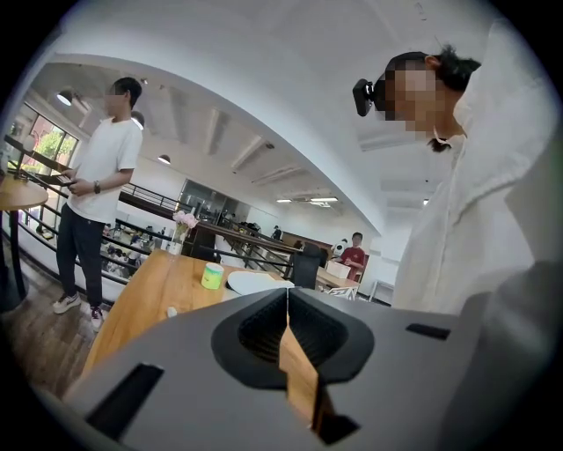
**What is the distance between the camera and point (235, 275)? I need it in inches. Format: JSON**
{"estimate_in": 11.8}

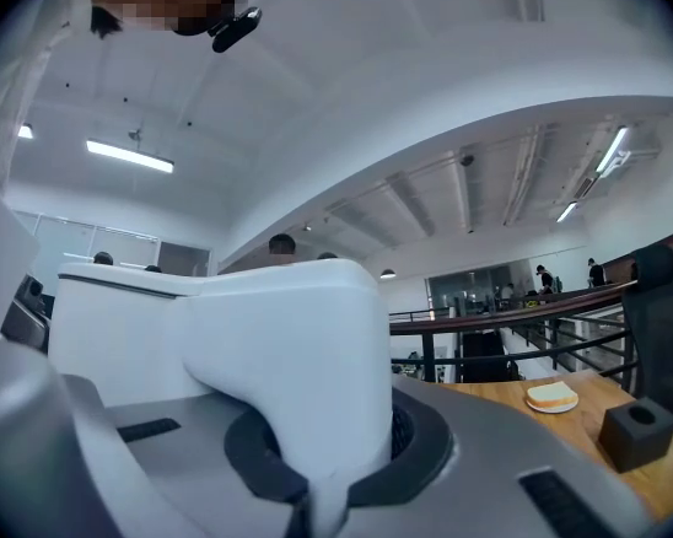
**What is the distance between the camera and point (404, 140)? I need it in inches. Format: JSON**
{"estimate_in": 45.9}

